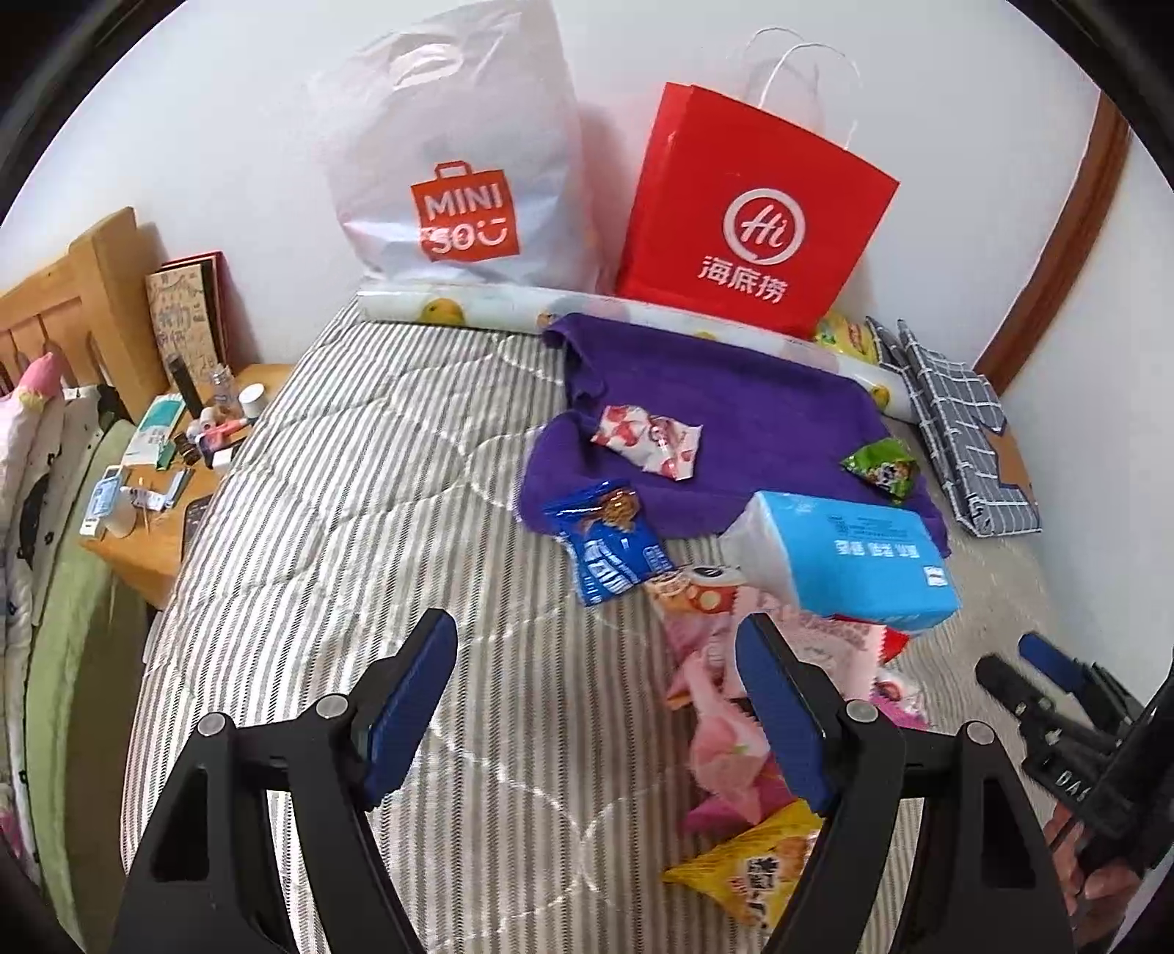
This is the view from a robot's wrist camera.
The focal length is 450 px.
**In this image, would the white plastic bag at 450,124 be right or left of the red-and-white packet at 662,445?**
left

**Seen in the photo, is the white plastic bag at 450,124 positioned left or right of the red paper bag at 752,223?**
left

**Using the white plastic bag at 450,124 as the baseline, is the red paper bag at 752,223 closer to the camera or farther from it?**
farther

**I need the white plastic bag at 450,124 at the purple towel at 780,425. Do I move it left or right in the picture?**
right

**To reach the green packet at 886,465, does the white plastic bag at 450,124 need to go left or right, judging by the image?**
right

